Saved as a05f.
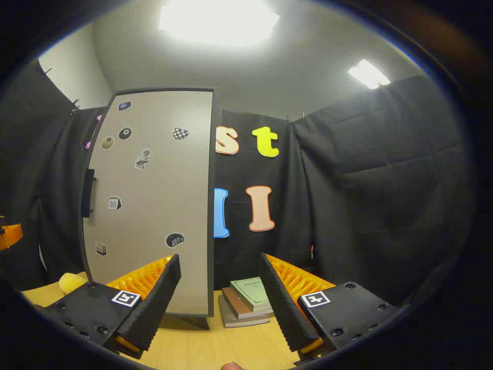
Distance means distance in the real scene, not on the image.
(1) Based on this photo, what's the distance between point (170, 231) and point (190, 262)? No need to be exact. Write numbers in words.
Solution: Eleven centimetres.
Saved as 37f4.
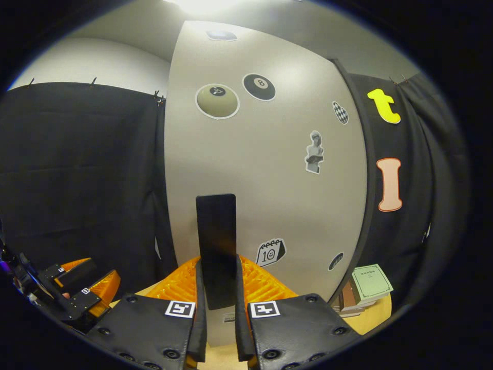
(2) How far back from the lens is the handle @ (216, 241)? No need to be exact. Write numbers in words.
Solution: Thirteen centimetres.
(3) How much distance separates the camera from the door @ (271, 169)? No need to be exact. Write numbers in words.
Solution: Twenty centimetres.
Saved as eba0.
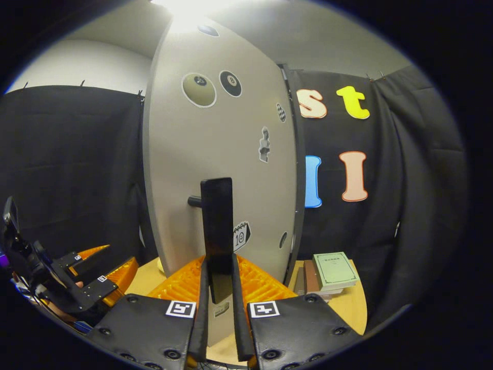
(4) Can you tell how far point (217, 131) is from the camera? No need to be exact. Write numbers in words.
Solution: Seventeen centimetres.
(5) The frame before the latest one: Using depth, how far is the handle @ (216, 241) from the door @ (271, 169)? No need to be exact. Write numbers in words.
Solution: Twelve centimetres.
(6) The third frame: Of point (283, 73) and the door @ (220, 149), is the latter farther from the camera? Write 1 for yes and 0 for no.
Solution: 0
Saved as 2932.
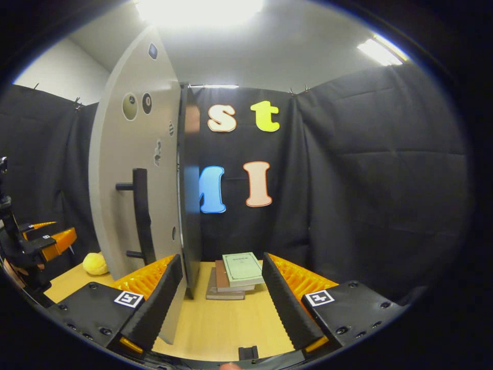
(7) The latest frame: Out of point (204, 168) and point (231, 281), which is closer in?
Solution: Point (231, 281).
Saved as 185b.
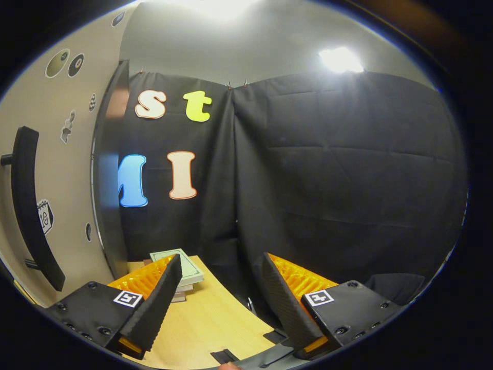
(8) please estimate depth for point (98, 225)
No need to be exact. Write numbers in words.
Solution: Twenty-five centimetres.
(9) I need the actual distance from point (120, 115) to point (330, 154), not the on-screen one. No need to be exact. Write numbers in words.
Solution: Eighty-six centimetres.
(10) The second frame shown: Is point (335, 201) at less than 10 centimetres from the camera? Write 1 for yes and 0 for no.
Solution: 0
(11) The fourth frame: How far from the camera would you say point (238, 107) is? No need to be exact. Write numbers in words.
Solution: One hundred three centimetres.
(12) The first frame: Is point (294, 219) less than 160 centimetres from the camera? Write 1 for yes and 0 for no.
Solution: 1
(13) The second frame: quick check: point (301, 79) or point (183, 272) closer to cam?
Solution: Point (183, 272).
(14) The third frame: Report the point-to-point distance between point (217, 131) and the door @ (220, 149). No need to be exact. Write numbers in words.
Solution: Two centimetres.
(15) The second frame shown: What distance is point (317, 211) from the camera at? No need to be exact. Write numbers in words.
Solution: Twenty-three centimetres.
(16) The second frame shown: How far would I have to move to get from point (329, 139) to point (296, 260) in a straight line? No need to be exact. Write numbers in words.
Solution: Twenty-two centimetres.
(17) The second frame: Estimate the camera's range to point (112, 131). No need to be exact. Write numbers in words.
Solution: Forty-four centimetres.
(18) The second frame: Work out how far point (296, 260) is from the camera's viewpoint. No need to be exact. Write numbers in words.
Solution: Twenty-two centimetres.
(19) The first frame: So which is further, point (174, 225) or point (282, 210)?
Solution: Point (282, 210).
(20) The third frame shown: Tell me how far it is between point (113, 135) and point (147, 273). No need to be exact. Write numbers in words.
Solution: Eighty-nine centimetres.
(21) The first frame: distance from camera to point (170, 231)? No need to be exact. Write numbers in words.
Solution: Thirty-six centimetres.
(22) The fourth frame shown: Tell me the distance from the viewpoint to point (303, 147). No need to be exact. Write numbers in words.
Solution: One hundred five centimetres.
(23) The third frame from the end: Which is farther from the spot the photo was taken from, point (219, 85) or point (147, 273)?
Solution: Point (147, 273).
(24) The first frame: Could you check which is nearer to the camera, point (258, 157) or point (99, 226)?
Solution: Point (99, 226).
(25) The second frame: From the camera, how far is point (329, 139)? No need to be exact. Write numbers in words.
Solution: Twenty-four centimetres.
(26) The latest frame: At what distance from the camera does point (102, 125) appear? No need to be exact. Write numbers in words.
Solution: Twenty-four centimetres.
